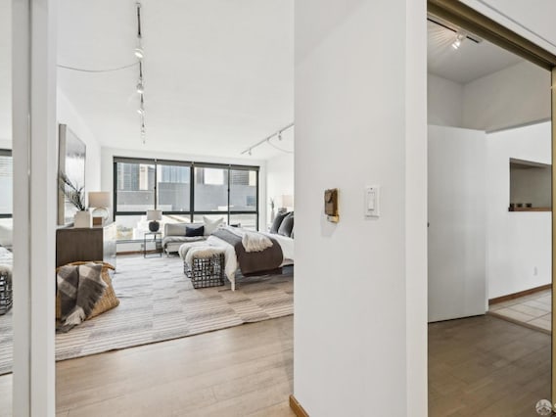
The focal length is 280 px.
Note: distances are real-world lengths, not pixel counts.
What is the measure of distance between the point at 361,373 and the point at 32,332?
4.58 feet

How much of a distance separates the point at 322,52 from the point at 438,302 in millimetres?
2086

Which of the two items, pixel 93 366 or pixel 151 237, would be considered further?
pixel 151 237

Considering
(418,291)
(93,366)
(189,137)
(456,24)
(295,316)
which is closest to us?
(418,291)

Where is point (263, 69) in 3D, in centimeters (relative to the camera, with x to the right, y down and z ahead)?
(-15, -153, 304)

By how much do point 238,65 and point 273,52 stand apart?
1.46ft

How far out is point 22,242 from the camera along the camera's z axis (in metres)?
1.22

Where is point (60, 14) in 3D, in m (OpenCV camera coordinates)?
(-1.67, -1.49, 2.18)

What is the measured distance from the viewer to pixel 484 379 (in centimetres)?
179

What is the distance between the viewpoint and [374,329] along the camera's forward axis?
105cm

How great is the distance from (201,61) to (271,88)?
97 cm

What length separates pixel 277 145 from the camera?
259 inches

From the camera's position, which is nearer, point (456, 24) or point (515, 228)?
point (456, 24)

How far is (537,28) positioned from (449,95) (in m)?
0.75

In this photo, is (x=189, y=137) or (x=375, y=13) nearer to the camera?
(x=375, y=13)

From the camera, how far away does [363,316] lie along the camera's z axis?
1100mm

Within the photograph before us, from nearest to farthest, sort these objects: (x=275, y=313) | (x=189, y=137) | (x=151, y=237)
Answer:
(x=275, y=313)
(x=189, y=137)
(x=151, y=237)

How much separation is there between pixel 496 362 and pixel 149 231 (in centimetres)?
713

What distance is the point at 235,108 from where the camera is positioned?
13.8ft

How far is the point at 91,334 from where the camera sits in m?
2.66

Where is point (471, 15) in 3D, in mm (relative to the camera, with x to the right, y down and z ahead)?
(822, -821, 1137)

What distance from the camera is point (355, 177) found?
1.16 metres

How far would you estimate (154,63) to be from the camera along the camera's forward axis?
9.50ft
